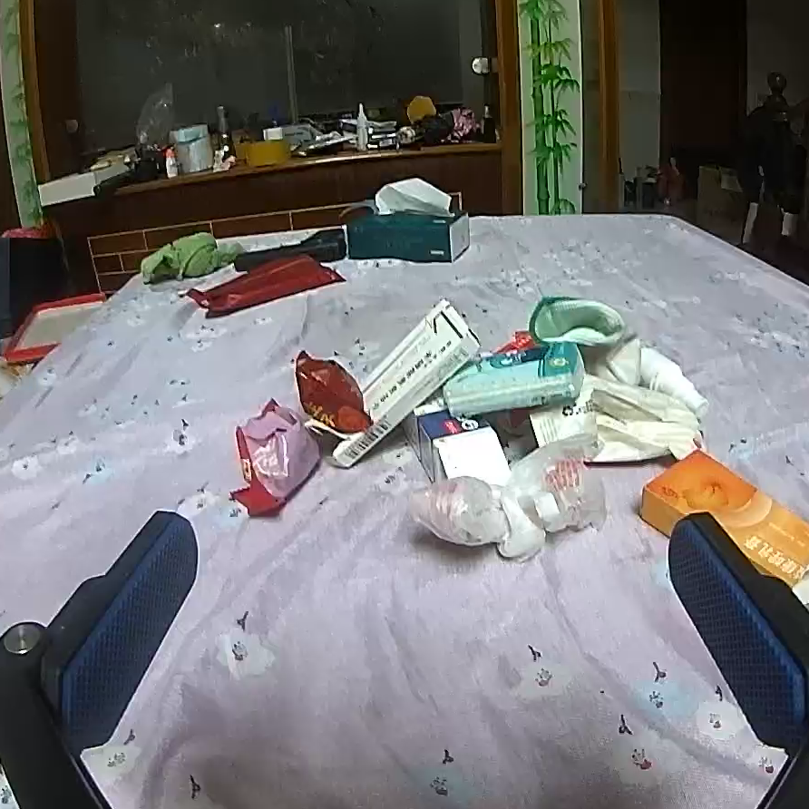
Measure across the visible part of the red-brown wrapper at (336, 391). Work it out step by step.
Actual size ≈ 3.6 cm
Edges: (300, 404), (357, 384)
Size in pixels = √((357 − 300)² + (404 − 384)²) = 60 px
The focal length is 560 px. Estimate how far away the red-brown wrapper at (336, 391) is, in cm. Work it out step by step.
Depth = focal length × actual size ÷ size in pixels = 560 × 3.6 ÷ 60 = 33.6 cm
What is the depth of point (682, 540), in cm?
10.1
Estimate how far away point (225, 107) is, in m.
1.260
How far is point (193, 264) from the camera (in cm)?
70.2
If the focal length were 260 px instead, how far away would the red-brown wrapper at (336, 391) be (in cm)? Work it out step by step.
Depth = focal length × actual size ÷ size in pixels = 260 × 3.6 ÷ 60 = 15.6 cm
